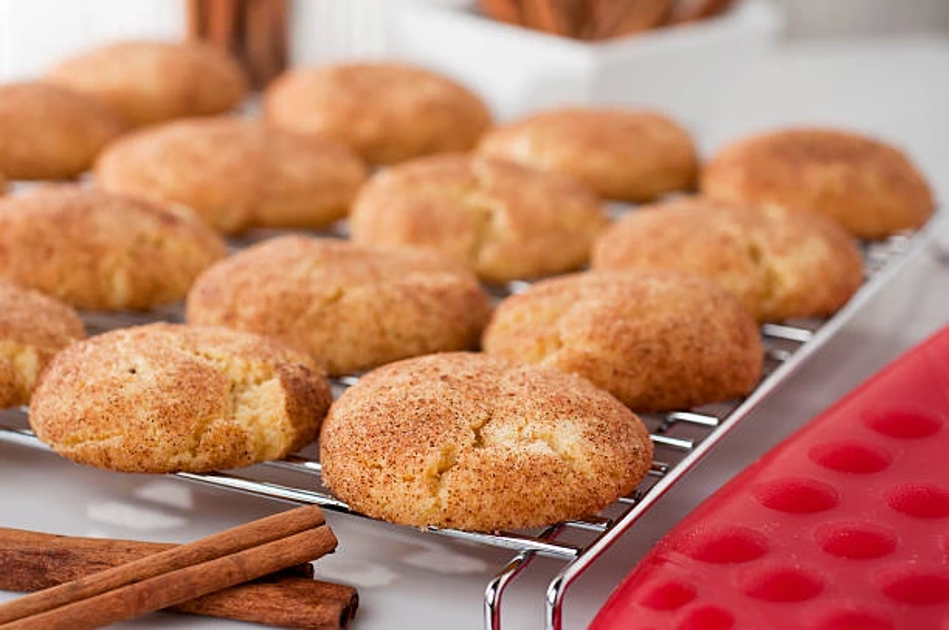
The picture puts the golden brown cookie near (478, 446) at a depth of 0.451 m.
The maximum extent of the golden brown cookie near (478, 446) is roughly 0.069 m.
